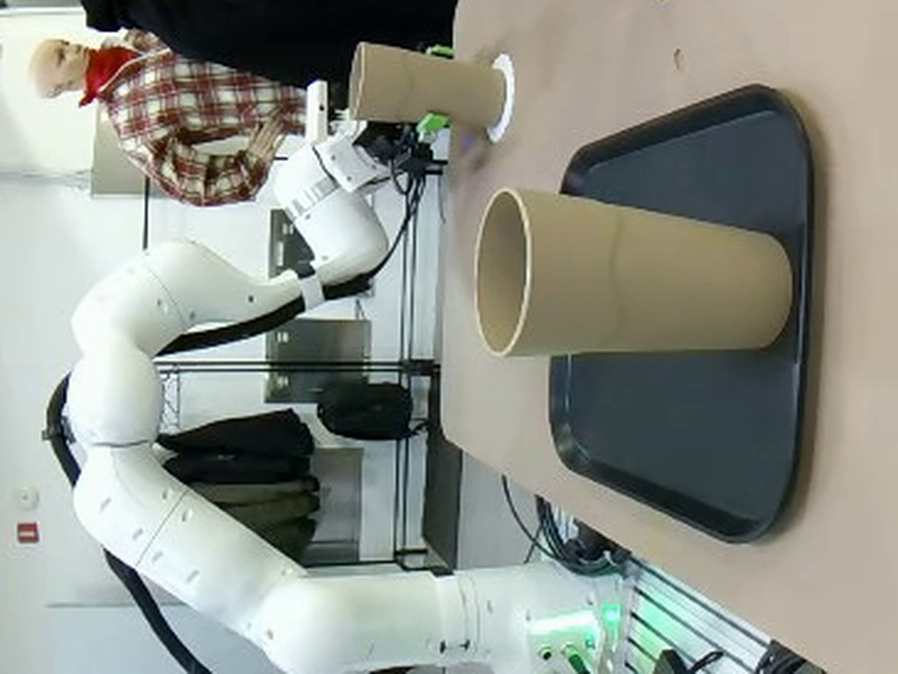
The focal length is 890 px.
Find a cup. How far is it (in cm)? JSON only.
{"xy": [574, 276], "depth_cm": 40.7}
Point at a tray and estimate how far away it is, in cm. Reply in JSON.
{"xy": [690, 431], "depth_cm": 56.4}
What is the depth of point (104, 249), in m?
4.08
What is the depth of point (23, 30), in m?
3.83
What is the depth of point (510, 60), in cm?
87.7
